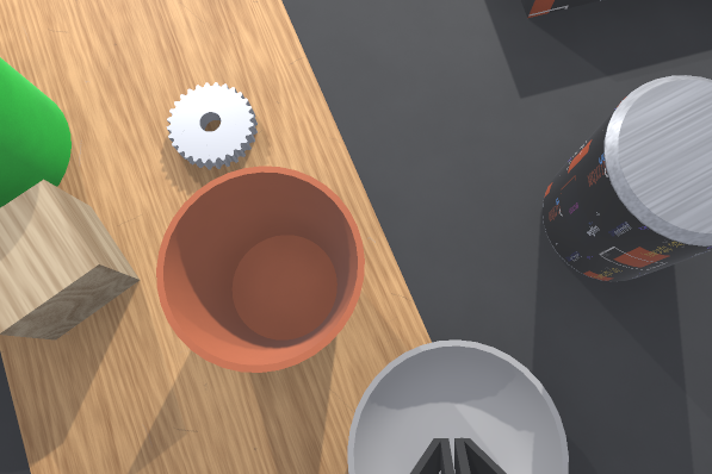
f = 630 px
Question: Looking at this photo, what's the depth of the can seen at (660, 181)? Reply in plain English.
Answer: Approximately 24.9 cm.

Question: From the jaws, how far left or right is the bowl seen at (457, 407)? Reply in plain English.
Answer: Looks like 2.4 cm to the right.

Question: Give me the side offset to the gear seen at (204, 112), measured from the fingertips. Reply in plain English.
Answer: Close to 11.8 cm to the left.

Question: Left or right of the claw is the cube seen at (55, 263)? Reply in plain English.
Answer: From what I can see, left.

